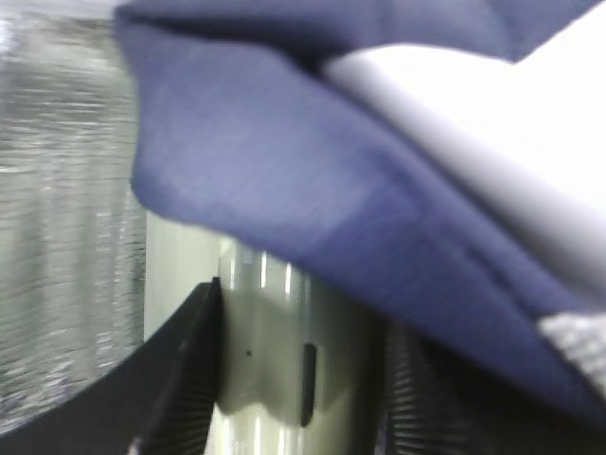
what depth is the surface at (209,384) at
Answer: About 97 mm
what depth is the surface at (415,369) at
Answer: About 86 mm
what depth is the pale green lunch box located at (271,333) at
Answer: About 101 mm
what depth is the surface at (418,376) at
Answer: About 84 mm
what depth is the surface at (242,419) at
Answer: About 106 mm
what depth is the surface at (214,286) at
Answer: About 109 mm
